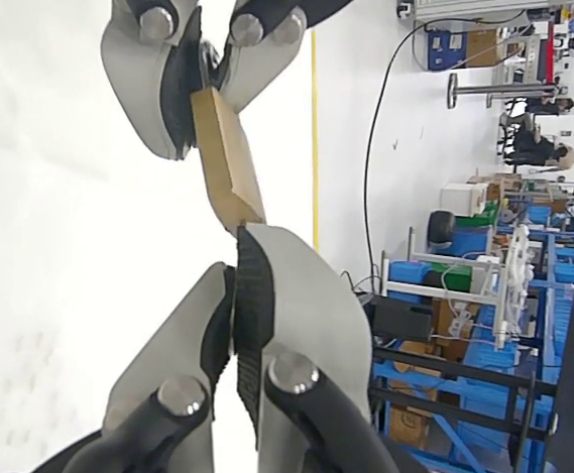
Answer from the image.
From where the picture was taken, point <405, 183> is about 11.3ft away.
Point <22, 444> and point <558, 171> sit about 23.8ft from each other.
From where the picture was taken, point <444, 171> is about 14.7ft away.
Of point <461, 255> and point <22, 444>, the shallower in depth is point <22, 444>.
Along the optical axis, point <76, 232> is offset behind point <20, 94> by 0.1ft.
